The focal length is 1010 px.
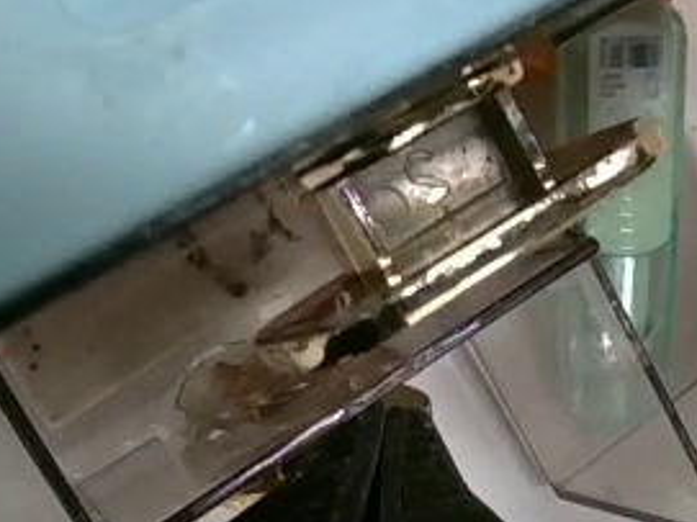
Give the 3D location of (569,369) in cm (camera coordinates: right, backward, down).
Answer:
(4.9, -21.8, 2.4)

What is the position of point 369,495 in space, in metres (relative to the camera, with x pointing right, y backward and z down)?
(0.002, -0.112, 0.026)

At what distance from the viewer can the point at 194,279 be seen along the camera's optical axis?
0.177 m

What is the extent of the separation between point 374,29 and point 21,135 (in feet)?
0.059

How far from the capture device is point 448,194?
0.294 feet

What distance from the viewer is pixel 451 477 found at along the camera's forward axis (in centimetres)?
11.0

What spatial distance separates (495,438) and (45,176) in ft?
0.576

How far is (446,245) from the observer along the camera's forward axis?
0.295ft

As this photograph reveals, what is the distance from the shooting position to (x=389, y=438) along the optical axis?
0.128m

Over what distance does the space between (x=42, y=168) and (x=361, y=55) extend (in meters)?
0.017

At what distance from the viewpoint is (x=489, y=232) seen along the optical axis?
0.091 metres

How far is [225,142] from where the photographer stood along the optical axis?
0.049 meters

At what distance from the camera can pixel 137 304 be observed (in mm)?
175

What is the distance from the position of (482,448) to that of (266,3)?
171mm

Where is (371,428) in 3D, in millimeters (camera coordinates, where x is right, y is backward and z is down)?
(3, -130, 22)

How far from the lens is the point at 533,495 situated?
21.3cm
